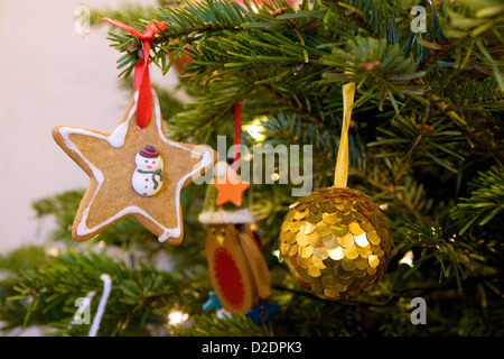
<question>What's the range from the camera to the red ribbon located at (142, 67)?
A) 0.229 m B) 0.149 m C) 0.353 m</question>
<answer>C</answer>
<question>Estimate the camera's range to the small red star ornament located at (230, 189).
A) 0.420 m B) 0.279 m C) 0.631 m</question>
<answer>A</answer>
<question>Based on this photo, what's the distance between the gingerbread star cookie located at (132, 174) and the small red star ornament located at (230, 189)?
A) 0.085 m B) 0.211 m C) 0.134 m D) 0.334 m</question>
<answer>A</answer>
<question>The spot at (217, 200) — depth?
A) 0.425 m B) 0.199 m</question>
<answer>A</answer>
<question>depth of the gingerbread star cookie
A) 0.357 m B) 0.176 m</question>
<answer>A</answer>
<question>Is the wooden ornament located at (236, 267) less than 0.6 m away from where the picture was taken?
A) No B) Yes</question>
<answer>B</answer>
<question>How much distance separates the camera from the spot at (241, 258)?
A) 0.420 m B) 0.249 m</question>
<answer>A</answer>
<question>how far the red ribbon located at (142, 67) from the wooden ornament located at (236, 267)
A) 0.080 m B) 0.021 m C) 0.156 m D) 0.041 m</question>
<answer>C</answer>
